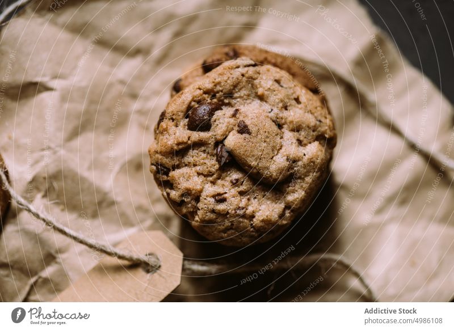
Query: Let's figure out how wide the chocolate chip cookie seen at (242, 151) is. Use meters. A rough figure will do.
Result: I'd estimate 0.06 meters.
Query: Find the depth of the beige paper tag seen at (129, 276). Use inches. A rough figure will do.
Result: Somewhere near 8 inches.
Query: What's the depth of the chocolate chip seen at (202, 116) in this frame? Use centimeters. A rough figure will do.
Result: 18 centimeters or so.
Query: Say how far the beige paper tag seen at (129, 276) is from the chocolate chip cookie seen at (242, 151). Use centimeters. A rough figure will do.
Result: My estimate is 7 centimeters.
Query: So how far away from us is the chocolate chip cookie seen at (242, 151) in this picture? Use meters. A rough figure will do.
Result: The depth is 0.18 meters.
